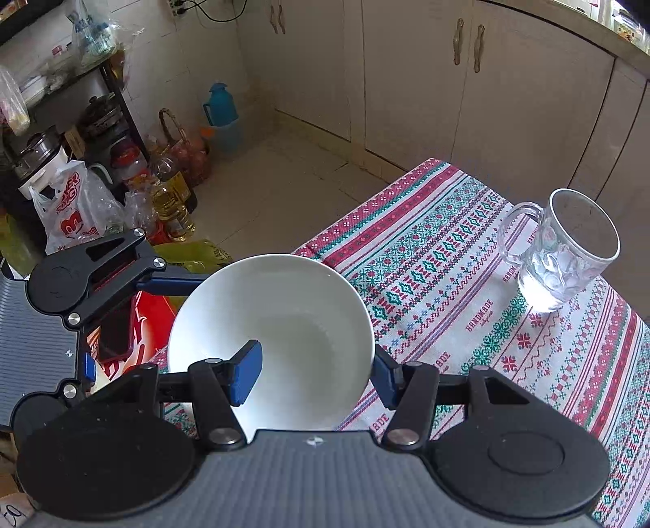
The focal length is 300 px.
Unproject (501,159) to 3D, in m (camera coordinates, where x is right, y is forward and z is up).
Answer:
(0.534, 0.697, 0.342)

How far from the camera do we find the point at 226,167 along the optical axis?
4.465 feet

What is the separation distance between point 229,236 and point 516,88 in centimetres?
106.8

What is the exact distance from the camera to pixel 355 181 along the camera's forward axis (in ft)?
3.942

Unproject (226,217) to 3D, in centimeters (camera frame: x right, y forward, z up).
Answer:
(-35.2, 116.7, 24.7)

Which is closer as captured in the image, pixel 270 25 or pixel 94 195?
pixel 94 195

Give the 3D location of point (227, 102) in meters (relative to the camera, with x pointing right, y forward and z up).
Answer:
(-0.421, 1.242, 0.854)

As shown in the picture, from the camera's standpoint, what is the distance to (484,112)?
64.4 centimetres

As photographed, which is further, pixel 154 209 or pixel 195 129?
pixel 195 129

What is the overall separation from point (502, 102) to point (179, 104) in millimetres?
1418

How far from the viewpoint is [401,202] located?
1.087 ft

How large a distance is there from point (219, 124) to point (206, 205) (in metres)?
0.443

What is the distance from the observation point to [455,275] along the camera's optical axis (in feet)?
0.885

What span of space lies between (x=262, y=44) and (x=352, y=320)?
1.536 m

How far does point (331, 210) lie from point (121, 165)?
93.4cm

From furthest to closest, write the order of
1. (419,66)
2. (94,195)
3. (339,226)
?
1. (94,195)
2. (419,66)
3. (339,226)

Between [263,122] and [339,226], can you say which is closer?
[339,226]

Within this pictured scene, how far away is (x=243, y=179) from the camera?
1.291 m

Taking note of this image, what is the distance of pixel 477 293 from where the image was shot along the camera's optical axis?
25.6 cm

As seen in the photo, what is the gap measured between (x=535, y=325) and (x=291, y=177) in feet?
3.891

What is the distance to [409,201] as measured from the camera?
1.088 feet

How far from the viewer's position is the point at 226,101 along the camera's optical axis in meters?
1.237

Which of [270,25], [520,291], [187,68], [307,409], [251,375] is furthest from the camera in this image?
[187,68]
